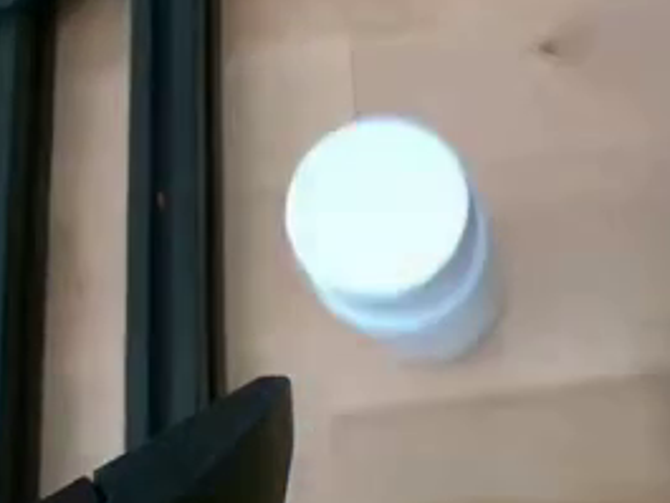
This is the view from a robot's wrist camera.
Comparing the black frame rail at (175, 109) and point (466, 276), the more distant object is the black frame rail at (175, 109).
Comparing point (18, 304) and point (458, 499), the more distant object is point (18, 304).
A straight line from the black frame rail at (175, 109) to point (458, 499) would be 13 cm long.
